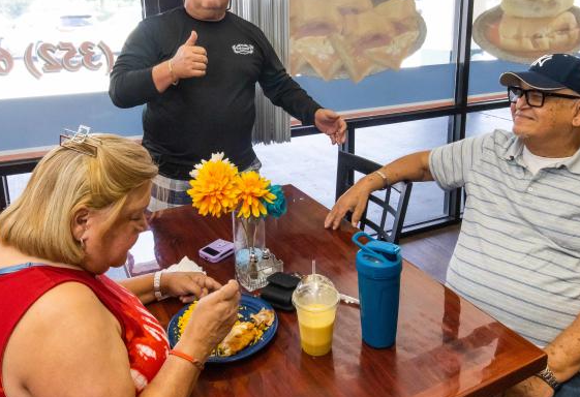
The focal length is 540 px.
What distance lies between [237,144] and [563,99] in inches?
52.8

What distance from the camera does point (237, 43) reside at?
230 centimetres

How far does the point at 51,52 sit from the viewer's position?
2.41 m

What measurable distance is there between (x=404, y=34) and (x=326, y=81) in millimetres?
591

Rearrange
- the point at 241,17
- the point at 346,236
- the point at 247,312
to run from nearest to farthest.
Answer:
the point at 247,312 < the point at 346,236 < the point at 241,17

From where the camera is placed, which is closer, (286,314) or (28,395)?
(28,395)

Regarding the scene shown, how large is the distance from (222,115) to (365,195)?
78 cm

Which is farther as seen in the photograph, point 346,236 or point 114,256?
point 346,236

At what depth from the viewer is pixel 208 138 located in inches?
88.6

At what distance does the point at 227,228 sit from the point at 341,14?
1.59 m

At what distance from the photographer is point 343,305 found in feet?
4.39

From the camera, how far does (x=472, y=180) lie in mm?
1685

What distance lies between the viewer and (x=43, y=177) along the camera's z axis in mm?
989

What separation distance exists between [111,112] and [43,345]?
189cm

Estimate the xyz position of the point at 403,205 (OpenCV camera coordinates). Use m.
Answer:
(0.39, 0.02, 1.83)

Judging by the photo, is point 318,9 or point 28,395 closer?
point 28,395

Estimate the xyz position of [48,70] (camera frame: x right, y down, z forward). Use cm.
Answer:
(-103, -56, 243)

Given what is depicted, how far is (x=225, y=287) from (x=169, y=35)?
4.93ft

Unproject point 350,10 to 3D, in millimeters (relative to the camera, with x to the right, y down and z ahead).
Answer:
(337, -1038, 2870)

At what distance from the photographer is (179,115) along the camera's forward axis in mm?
2218

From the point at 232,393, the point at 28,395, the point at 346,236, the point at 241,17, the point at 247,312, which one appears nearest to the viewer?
the point at 28,395

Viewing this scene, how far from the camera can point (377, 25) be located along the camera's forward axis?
2975mm

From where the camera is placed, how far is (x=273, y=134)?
2832 millimetres
